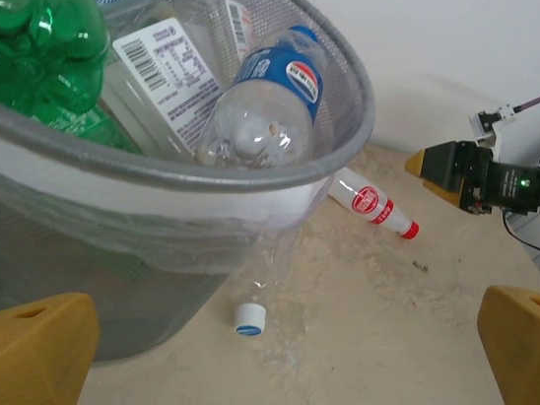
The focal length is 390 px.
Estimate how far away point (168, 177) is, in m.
0.13
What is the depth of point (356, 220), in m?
0.60
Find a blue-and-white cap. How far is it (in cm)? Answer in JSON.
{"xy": [249, 316], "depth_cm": 36.9}
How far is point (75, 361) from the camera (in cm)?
8.6
